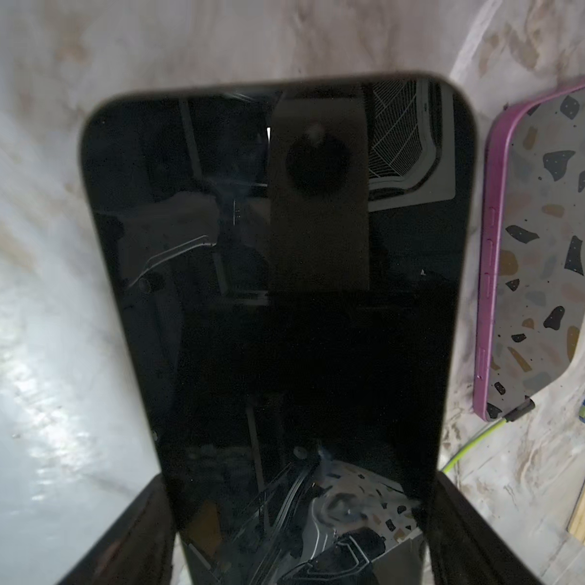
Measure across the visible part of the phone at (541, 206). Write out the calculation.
True span ≈ 14.4 cm
Edge pixels: (488, 420), (573, 83)
Span in pixels = sqrt((573 - 488)^2 + (420 - 83)^2) = 348 px
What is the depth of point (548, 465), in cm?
25.7
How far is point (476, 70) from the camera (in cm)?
10.6
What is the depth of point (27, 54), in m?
0.064
